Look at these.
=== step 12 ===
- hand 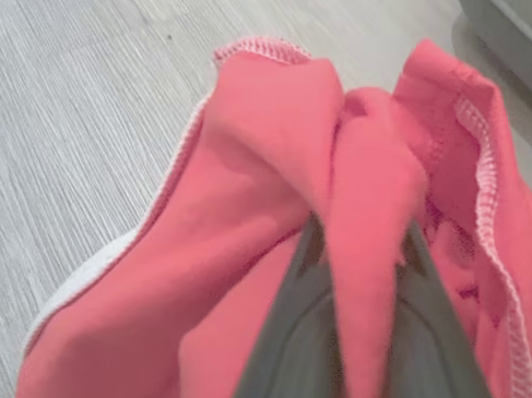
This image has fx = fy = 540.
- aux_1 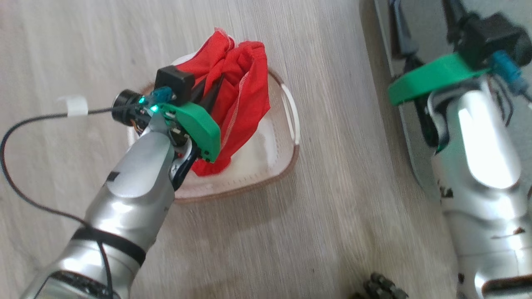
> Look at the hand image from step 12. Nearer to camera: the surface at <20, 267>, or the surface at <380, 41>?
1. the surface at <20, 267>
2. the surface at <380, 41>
1.
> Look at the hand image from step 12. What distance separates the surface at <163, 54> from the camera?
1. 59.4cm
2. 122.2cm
1.
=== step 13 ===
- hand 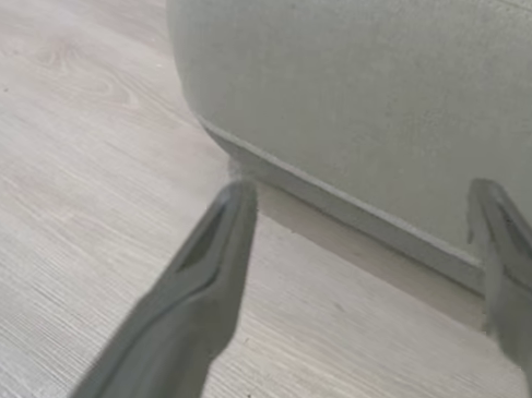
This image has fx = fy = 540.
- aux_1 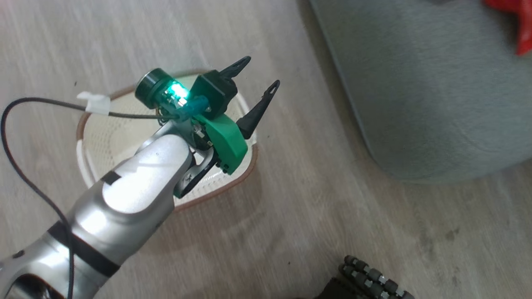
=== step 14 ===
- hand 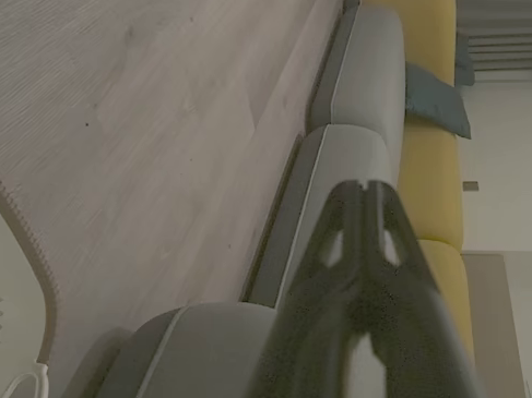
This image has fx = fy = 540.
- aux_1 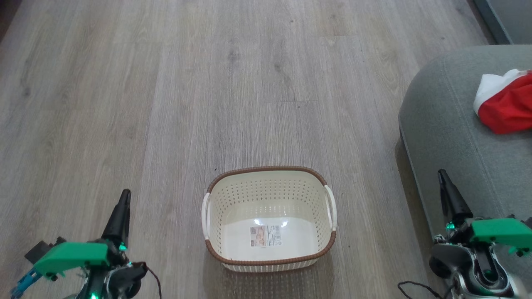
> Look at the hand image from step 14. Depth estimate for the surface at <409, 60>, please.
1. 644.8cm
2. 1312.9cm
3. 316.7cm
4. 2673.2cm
3.
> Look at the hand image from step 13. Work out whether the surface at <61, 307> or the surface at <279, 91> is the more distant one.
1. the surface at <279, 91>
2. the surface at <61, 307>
2.
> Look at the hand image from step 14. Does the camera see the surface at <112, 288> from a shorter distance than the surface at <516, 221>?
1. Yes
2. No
1.
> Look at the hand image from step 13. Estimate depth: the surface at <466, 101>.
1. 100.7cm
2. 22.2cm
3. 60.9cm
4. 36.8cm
4.
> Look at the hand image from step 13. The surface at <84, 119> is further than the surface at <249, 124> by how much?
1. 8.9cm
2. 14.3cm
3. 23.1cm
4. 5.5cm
3.
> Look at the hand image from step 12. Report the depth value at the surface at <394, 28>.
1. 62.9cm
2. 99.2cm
1.
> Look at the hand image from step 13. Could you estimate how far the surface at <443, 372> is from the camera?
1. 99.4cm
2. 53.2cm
2.
